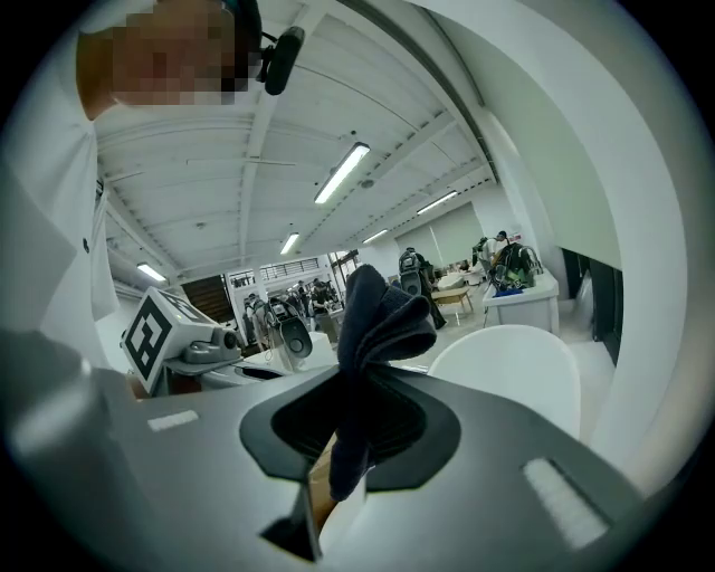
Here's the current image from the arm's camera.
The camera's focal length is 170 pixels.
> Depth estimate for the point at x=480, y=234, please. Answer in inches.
160.5 inches
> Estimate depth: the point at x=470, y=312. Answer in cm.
273.7 centimetres
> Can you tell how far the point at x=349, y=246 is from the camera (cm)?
490.0 centimetres
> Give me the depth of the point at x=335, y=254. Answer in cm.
481.7 centimetres
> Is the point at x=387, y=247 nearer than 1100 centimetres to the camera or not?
yes
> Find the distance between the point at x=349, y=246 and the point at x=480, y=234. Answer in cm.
385.9 centimetres
